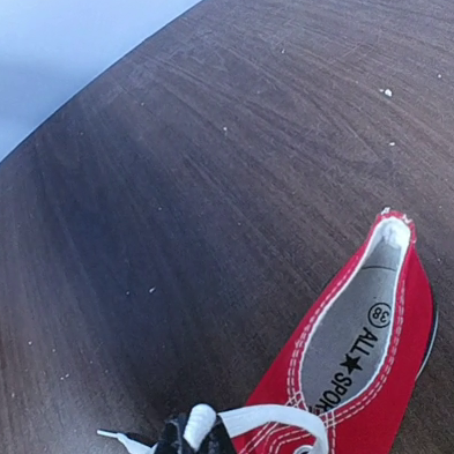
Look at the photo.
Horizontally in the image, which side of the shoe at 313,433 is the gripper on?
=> left
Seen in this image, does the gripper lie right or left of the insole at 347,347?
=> left
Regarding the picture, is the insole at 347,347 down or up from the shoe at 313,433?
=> up
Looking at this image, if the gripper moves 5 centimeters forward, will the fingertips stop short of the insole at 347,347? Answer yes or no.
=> yes
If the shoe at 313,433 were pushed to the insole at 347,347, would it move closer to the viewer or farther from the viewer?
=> farther
